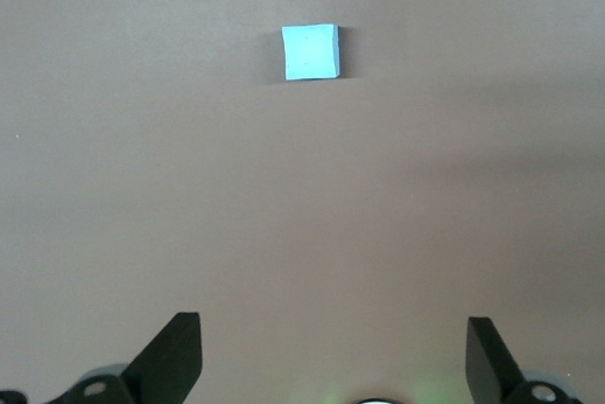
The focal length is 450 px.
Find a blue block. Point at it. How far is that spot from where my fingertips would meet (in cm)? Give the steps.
Where the fingertips would meet: pixel (334, 343), depth ≈ 16.4 cm
Blue block: pixel (310, 44), depth ≈ 51.8 cm
Forward = object depth - fingertip depth = 51.8 - 16.4 = 35.4 cm
Right of the fingertips ≈ -4.9 cm
Down from the fingertips ≈ -20.8 cm
Total distance = sqrt(forward^2 + right^2 + down^2) = sqrt(35.4^2 + (-4.9)^2 + (-20.8)^2) = 41.3 cm
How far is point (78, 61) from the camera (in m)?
0.584
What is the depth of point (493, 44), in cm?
56.8
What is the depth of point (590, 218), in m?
0.627
